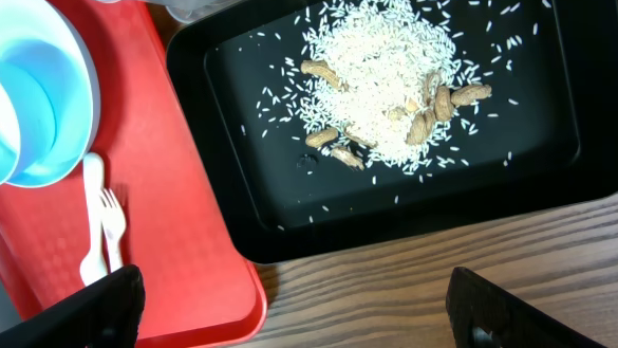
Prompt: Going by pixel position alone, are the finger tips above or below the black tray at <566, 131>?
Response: Below

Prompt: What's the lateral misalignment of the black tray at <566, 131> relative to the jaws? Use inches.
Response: Right by 7.3 inches

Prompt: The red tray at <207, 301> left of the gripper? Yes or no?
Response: Yes

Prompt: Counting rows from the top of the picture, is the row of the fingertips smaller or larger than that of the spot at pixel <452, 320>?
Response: Smaller

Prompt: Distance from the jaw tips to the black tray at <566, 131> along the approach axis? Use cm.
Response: 14.8 centimetres

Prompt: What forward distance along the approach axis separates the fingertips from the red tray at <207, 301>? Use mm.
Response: 172 millimetres

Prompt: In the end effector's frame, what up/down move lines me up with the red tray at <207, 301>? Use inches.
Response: Down by 7.7 inches

